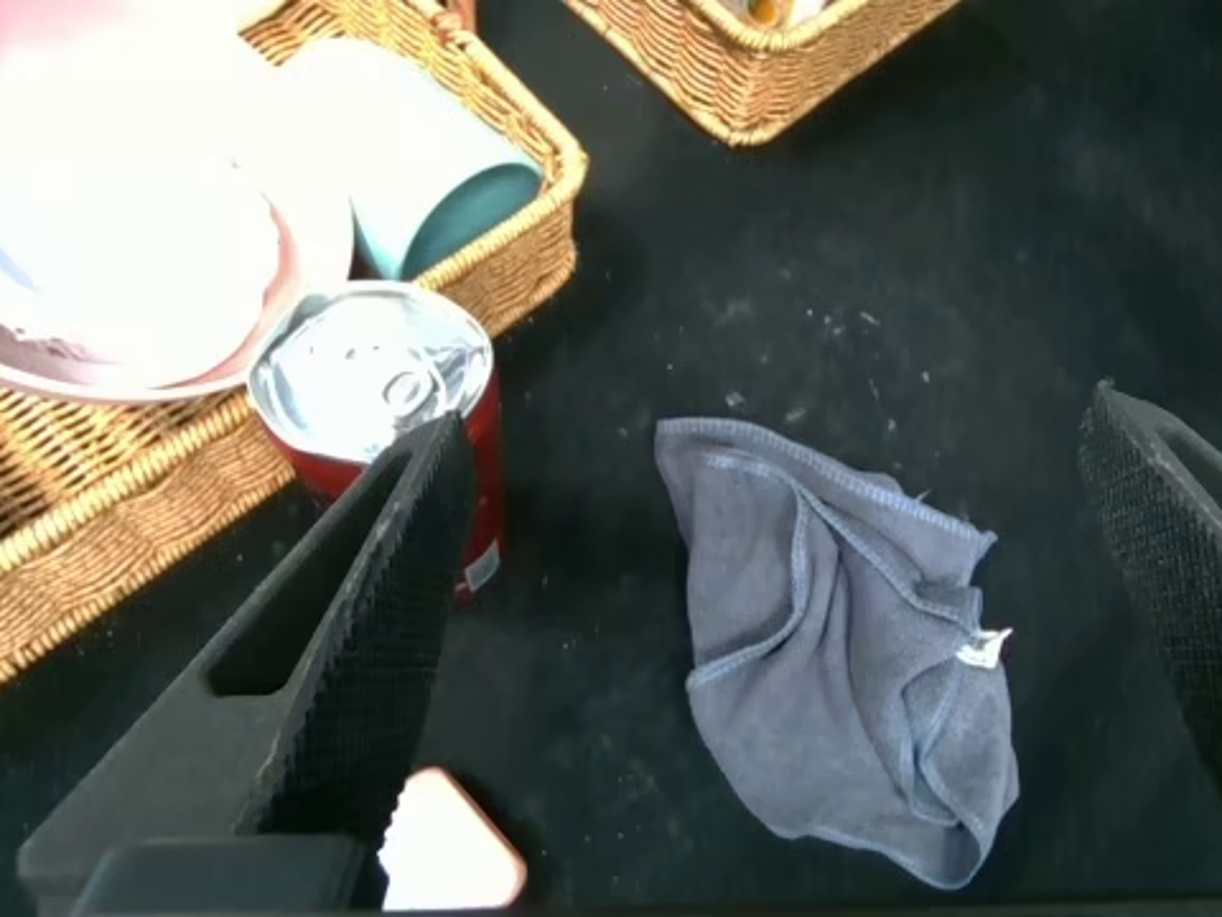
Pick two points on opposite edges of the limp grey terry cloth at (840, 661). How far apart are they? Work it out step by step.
Real size ≈ 15.2 cm
Edge pixels: (821, 456), (858, 846)
Size in the image = sqrt((858 - 821)^2 + (846 - 456)^2) = 392 px
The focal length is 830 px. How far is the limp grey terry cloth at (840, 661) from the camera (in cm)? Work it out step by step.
Depth = focal length * real size / size in the image = 830 * 15.2 / 392 = 32.2 cm
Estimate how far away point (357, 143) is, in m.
0.31
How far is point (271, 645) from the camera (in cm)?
7.8
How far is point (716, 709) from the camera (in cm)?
30.2
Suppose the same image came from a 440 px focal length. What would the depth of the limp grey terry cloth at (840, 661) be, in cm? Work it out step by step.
Depth = focal length * real size / size in the image = 440 * 15.2 / 392 = 17.1 cm
